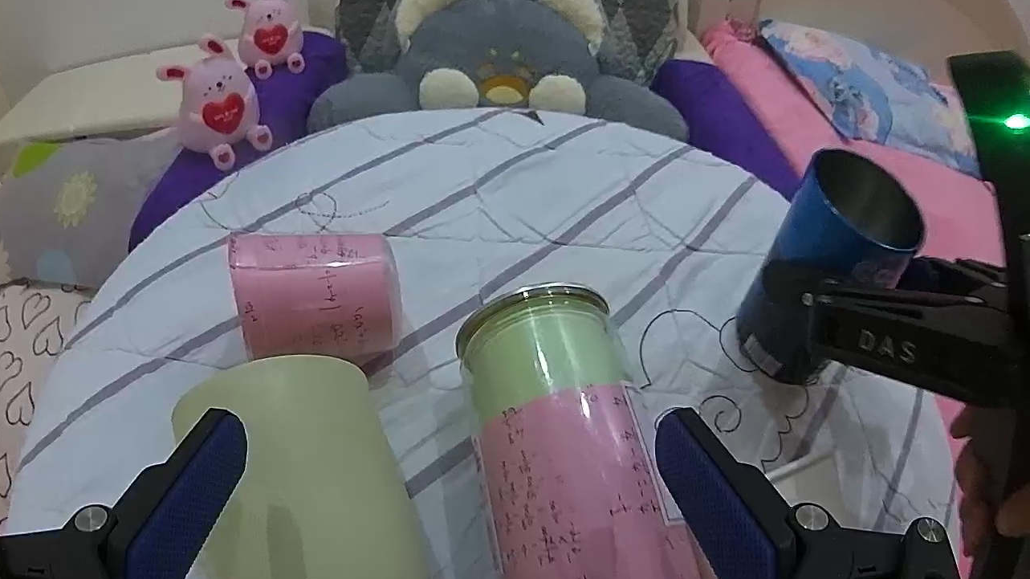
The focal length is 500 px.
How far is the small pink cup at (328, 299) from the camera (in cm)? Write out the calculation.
Physical size ≈ 6.9 cm
Endpoints: (234, 299), (399, 300)
Size in pixels = sqrt((399 - 234)^2 + (300 - 299)^2) = 165 px
Distance = focal length * physical size / size in pixels = 500 * 6.9 / 165 = 20.9 cm
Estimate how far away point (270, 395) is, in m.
0.142
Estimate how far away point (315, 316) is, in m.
0.193
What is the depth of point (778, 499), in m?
0.068
